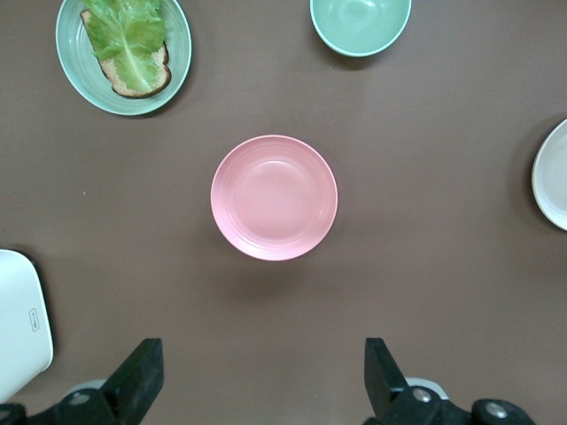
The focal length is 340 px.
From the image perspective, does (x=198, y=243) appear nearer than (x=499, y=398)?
Yes

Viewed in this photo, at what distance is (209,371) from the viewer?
2.048ft

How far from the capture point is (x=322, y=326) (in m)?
0.600

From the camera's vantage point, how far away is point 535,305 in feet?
1.905

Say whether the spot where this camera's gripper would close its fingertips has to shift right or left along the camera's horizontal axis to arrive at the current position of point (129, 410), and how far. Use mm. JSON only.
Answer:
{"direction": "left", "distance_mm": 45}

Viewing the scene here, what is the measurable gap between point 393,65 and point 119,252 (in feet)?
1.766

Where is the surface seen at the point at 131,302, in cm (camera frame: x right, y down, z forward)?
(-27.3, 15.2, 60.3)

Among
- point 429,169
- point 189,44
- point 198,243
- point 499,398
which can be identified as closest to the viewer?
point 189,44

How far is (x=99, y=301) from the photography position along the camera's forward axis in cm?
60.4

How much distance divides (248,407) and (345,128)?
1.738 feet

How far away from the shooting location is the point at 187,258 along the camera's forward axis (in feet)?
1.916

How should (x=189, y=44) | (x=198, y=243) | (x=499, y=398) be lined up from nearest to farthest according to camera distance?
(x=189, y=44) < (x=198, y=243) < (x=499, y=398)

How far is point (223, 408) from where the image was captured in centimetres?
63.9

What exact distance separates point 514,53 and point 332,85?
272mm

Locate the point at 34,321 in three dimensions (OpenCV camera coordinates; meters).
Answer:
(-0.421, 0.177, 0.571)

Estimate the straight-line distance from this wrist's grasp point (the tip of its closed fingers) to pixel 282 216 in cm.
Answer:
40.3

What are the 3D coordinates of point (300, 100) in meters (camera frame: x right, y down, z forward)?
(0.022, -0.179, 0.529)

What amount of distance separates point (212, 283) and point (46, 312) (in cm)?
29.7

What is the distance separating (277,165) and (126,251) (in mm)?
298

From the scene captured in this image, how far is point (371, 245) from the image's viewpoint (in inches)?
22.43

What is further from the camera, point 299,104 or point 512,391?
point 512,391

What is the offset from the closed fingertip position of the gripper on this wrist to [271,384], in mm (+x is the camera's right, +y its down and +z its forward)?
(-17, 246, 461)

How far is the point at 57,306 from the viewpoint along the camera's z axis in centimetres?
60.9

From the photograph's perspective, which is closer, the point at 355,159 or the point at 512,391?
the point at 355,159

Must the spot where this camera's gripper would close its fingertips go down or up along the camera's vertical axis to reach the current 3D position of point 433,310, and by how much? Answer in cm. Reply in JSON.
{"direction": "down", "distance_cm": 10.0}

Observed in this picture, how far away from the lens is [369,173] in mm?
547

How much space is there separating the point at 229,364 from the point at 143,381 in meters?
0.534
